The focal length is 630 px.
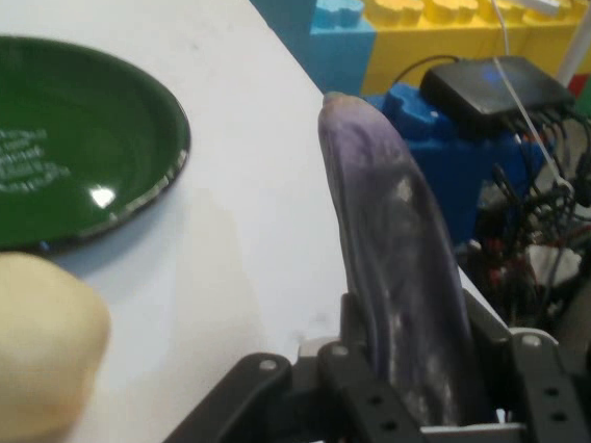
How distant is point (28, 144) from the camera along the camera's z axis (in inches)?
16.11

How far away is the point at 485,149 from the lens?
100.4 centimetres

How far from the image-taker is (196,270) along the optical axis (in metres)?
0.358

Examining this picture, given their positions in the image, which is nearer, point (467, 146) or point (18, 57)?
point (18, 57)

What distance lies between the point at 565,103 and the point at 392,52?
1.334 ft

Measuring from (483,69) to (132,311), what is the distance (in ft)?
2.803

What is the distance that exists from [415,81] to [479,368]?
1.286 metres

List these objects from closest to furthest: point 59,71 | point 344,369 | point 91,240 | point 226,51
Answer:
1. point 344,369
2. point 91,240
3. point 59,71
4. point 226,51

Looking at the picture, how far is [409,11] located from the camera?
50.45 inches

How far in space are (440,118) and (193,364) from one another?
75.2cm

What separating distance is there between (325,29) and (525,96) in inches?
16.31

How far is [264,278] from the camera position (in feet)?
1.193

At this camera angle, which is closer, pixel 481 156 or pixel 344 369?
pixel 344 369

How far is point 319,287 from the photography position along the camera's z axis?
36.6 centimetres

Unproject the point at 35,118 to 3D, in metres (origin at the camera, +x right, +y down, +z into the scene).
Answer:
(-0.176, -0.070, 0.430)

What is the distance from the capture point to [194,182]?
16.48 inches

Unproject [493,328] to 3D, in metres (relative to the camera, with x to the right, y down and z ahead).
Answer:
(0.050, 0.027, 0.160)

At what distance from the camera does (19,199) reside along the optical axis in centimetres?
37.1

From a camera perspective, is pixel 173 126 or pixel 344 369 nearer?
pixel 344 369

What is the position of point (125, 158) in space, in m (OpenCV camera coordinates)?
(-0.111, -0.041, 0.413)

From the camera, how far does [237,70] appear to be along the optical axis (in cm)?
54.5

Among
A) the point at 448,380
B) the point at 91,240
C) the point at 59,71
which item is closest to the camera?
the point at 448,380

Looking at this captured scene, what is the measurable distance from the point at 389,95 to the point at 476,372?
2.928ft
